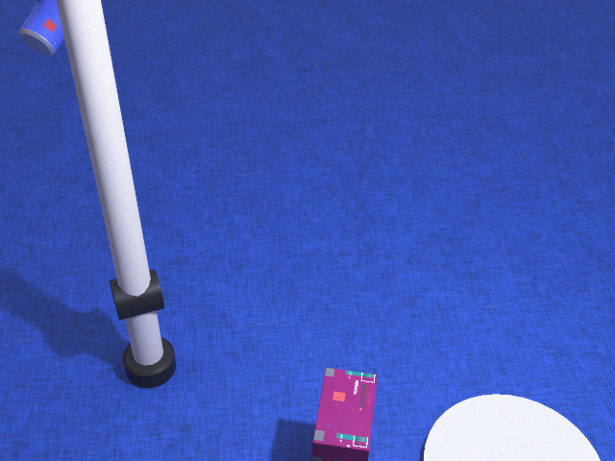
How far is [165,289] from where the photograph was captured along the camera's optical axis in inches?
46.41

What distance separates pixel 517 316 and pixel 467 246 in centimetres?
15.9

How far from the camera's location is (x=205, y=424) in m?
1.005

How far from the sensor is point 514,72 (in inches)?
65.71

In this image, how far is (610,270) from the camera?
1.229 meters

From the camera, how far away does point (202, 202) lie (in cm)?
133.1

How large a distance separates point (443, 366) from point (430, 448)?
0.152 m

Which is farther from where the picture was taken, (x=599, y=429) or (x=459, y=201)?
(x=459, y=201)

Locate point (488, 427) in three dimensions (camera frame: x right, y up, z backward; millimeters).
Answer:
(236, -257, -1001)

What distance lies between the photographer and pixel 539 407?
1.007 metres

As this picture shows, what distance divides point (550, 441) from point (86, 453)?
23.23 inches

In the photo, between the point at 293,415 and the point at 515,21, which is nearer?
the point at 293,415

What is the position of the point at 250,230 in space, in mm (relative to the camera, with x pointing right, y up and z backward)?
(-95, 1, -1282)

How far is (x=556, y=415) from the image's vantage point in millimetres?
997

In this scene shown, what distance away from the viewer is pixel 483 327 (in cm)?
113.7

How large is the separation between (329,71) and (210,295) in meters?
0.684

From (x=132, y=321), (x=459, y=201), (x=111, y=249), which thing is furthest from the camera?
(x=459, y=201)

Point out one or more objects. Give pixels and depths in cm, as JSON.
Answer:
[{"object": "box", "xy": [344, 416], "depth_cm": 83.1}]
